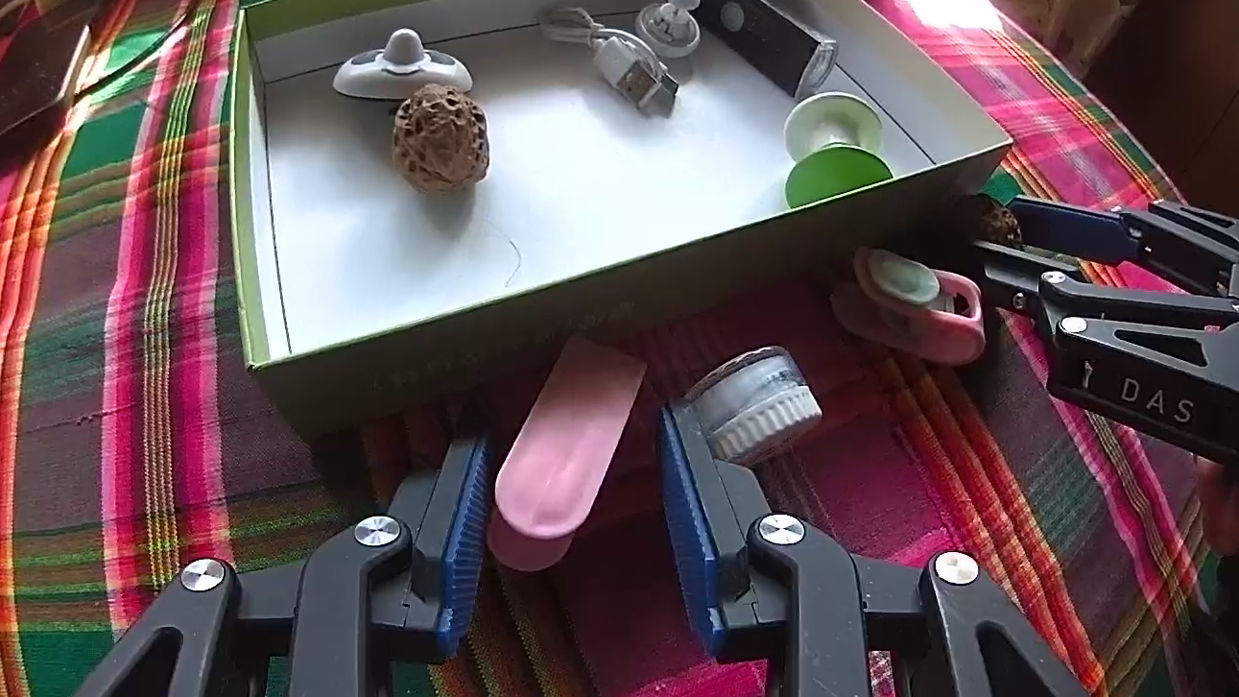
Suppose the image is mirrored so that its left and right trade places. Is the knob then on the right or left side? right
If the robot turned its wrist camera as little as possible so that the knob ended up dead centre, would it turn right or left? left
